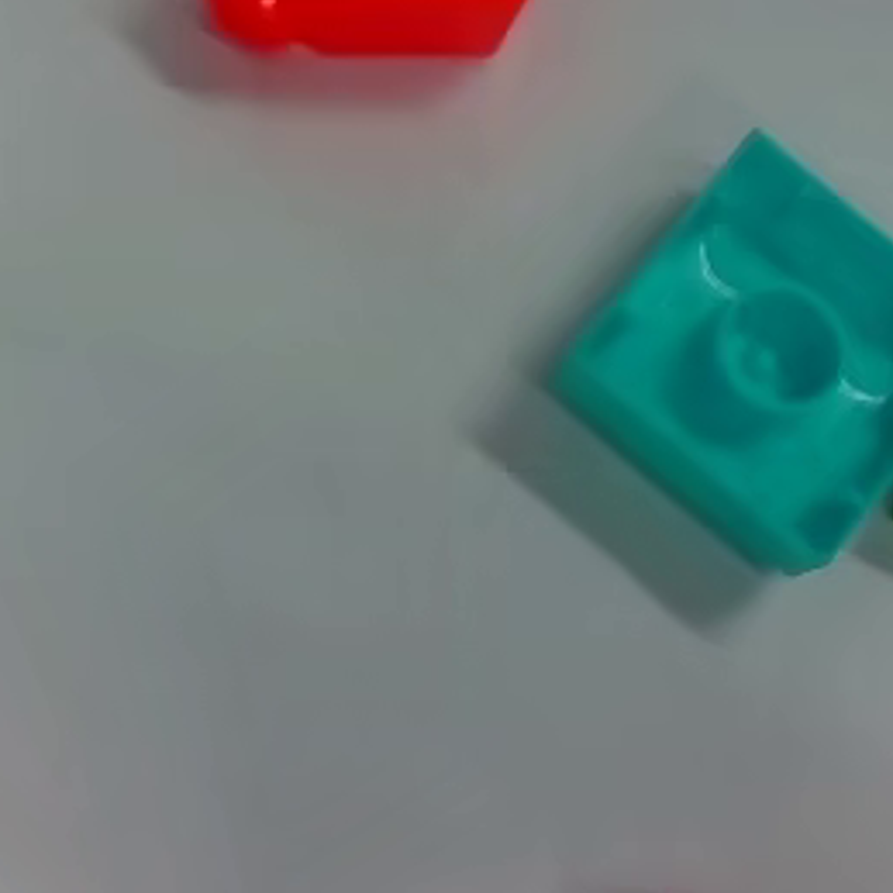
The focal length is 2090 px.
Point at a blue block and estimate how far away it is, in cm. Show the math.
Pixel: (780, 356)
Edge pixels: (671, 492), (880, 231)
Apparent size = √((880 − 671)² + (492 − 231)²) = 334 px
Actual size ≈ 3.4 cm
Depth = focal length × actual size ÷ apparent size = 2090 × 3.4 ÷ 334 = 21.3 cm
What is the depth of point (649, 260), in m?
0.211
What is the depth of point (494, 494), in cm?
21.0
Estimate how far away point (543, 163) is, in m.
0.221
